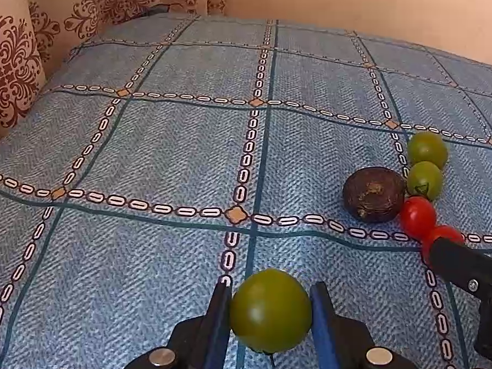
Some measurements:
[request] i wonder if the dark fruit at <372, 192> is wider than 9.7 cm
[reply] No
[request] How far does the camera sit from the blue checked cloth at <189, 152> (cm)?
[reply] 24.8 cm
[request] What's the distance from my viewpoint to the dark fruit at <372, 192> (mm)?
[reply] 208 mm
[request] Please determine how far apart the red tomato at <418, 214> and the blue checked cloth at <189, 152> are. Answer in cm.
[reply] 16.8 cm
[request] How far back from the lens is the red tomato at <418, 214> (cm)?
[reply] 20.2 cm
